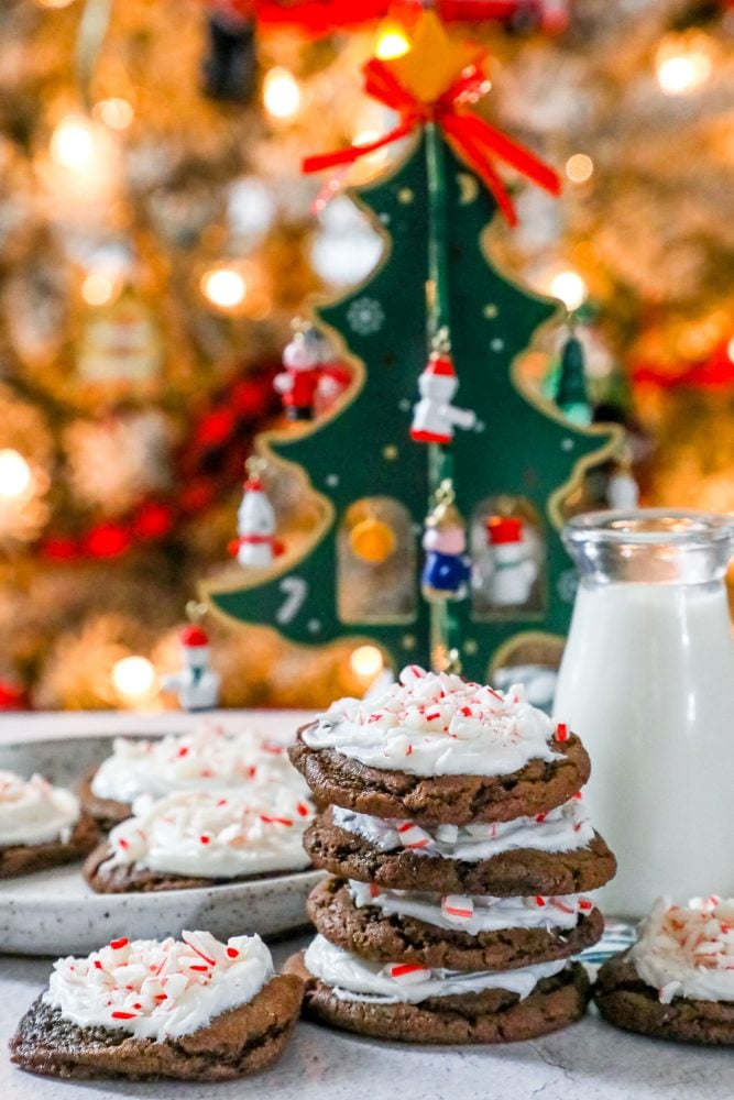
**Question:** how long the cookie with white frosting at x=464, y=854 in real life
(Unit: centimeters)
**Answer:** Around 7.6 cm.

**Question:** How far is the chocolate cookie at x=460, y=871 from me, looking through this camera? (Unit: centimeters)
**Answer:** Around 50.7 cm.

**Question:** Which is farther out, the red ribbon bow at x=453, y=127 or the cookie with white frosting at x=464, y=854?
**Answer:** The red ribbon bow.

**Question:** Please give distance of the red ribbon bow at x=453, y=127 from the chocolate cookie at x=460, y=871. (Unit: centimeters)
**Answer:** Around 28.9 cm.

